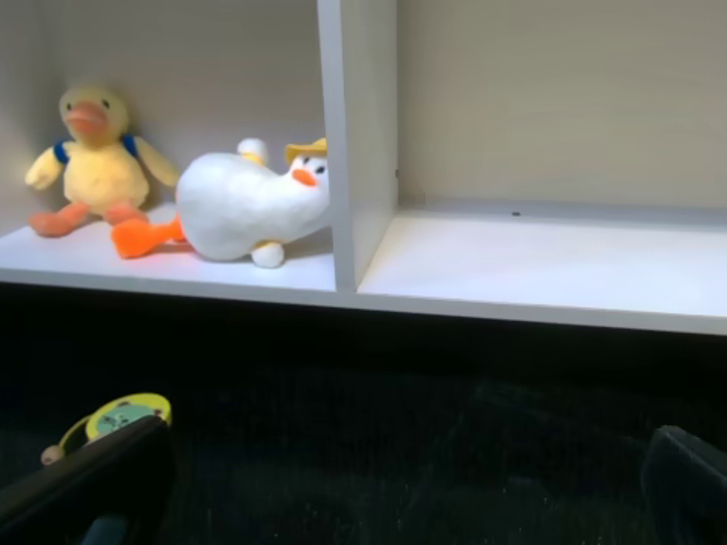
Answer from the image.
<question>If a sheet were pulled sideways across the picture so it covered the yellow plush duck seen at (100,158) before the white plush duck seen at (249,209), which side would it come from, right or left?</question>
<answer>Left</answer>
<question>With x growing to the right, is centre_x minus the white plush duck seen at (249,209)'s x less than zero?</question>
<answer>No</answer>
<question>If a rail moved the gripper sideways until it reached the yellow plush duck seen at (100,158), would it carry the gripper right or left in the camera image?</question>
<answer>Left</answer>
